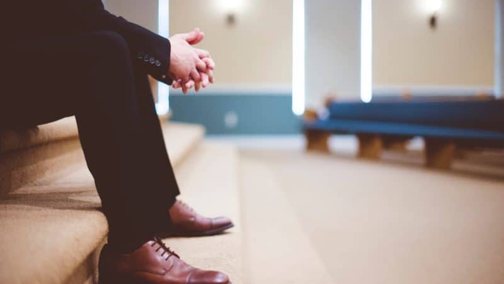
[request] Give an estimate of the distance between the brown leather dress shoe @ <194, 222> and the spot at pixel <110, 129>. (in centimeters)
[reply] Straight line: 46 cm.
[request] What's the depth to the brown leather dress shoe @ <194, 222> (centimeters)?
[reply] Around 140 cm.
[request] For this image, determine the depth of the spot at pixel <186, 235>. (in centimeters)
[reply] The spot at pixel <186, 235> sits about 141 cm away.
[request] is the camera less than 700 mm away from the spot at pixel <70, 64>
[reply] Nope
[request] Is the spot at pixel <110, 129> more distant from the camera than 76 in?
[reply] Nope
